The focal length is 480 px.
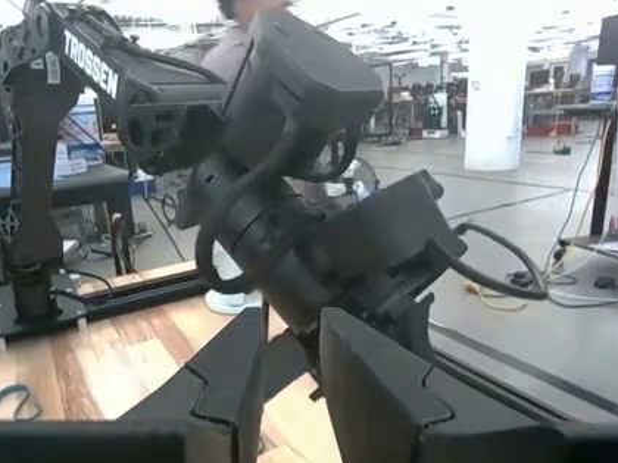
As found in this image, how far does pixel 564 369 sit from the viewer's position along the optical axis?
2191mm

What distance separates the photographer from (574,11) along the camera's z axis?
4.873 m

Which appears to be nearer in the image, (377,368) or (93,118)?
(377,368)

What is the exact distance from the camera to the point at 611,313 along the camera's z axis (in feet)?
8.814

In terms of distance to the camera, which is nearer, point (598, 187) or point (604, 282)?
point (604, 282)

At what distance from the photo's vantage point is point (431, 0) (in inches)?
205.03

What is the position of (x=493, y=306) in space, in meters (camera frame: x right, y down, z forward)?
(1.012, 0.419, 2.792)

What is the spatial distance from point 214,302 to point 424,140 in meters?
5.170

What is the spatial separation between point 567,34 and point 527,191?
5.127ft

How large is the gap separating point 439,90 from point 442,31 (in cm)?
59.9

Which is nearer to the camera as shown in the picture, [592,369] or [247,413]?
[247,413]

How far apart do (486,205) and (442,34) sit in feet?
6.876

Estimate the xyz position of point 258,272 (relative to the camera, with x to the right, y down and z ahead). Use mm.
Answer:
(-28, 22, 258)

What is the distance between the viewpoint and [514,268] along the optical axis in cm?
322.3

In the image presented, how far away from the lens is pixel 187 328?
2.108ft

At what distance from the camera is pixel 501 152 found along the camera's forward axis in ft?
16.829

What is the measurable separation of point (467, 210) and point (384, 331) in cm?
422.7

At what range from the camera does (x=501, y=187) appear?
195.90 inches

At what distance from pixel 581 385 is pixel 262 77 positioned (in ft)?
7.426

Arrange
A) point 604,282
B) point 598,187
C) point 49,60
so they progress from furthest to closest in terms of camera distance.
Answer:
point 598,187 > point 604,282 > point 49,60

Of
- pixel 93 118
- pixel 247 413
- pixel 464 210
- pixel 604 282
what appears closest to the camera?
pixel 247 413

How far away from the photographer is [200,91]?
0.294 m

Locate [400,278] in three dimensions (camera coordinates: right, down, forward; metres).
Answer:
(0.046, 0.024, 0.250)
